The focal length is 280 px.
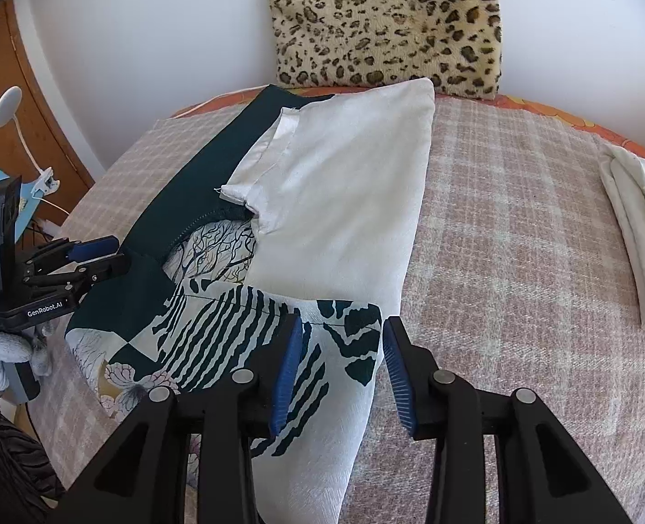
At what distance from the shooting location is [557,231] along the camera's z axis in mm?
158

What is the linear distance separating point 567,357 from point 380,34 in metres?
0.42

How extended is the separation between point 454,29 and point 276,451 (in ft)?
1.46

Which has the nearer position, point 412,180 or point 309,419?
point 309,419

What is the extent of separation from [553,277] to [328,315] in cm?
15.1

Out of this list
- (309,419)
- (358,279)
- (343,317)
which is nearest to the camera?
(309,419)

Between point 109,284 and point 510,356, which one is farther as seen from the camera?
point 109,284

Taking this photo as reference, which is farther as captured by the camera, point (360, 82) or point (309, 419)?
point (360, 82)

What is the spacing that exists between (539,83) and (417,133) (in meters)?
0.30

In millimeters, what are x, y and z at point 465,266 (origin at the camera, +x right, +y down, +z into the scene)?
(91, 3, 164)

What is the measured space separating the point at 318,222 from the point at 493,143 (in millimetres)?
193

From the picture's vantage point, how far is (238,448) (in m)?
0.06

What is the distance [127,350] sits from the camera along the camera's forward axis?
15.4 centimetres

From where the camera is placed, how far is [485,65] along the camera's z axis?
0.25 m

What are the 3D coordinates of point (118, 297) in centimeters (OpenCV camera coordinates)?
(-15.9, 2.9, 17.7)

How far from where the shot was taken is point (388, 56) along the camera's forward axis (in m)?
0.31

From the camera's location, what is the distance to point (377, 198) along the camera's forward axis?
212 mm

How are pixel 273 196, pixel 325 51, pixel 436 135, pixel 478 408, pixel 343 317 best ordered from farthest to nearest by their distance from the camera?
pixel 325 51
pixel 436 135
pixel 273 196
pixel 343 317
pixel 478 408

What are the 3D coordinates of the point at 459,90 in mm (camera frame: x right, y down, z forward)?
(179, -228, 293)

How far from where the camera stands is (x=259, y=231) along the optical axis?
0.20m

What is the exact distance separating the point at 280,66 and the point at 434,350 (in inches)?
18.82

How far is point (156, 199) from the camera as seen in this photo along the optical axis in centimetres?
26.8

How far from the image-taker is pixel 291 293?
0.17 metres
